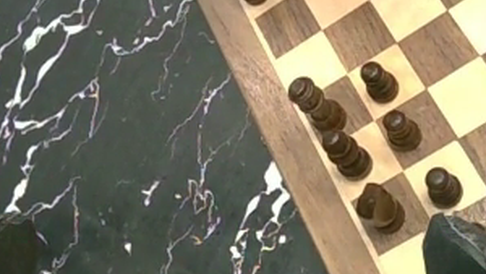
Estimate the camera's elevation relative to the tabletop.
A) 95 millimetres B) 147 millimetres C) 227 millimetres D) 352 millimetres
D
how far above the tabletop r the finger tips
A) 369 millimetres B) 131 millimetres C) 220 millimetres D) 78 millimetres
C
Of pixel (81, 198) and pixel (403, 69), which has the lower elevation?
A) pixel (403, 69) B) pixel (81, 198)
B
